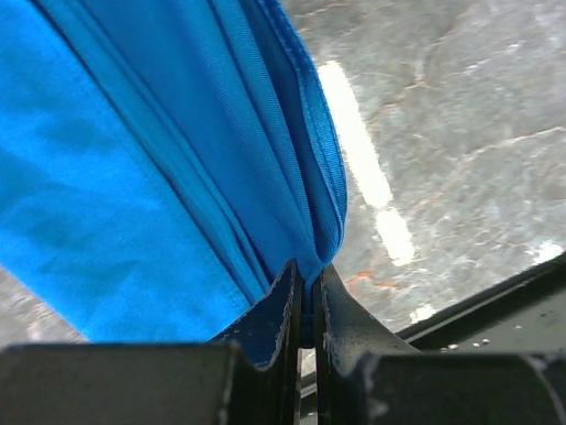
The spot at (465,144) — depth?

Around 199 mm

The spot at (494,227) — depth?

Around 213 mm

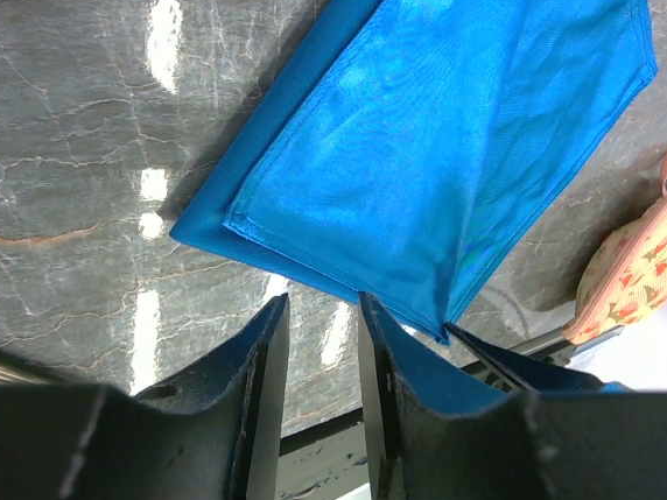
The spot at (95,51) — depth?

Around 132 mm

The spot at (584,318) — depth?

Around 434 mm

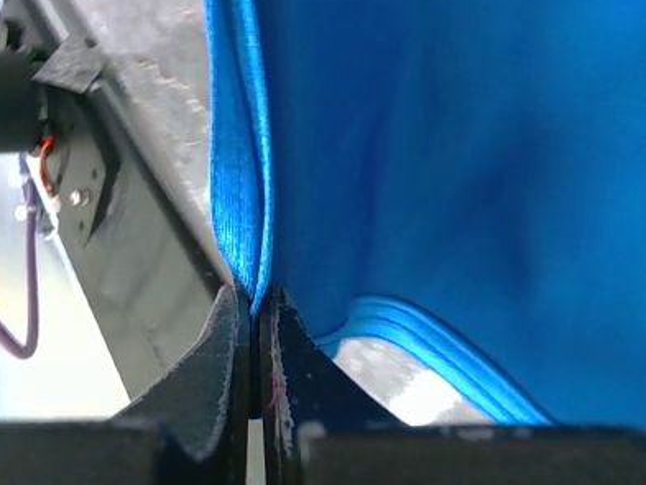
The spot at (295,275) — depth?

Around 169 mm

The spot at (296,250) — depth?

Around 166 mm

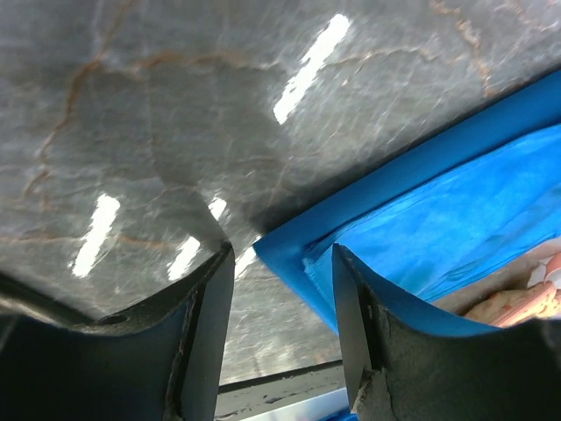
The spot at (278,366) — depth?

Around 324 mm

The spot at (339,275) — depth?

Around 130 mm

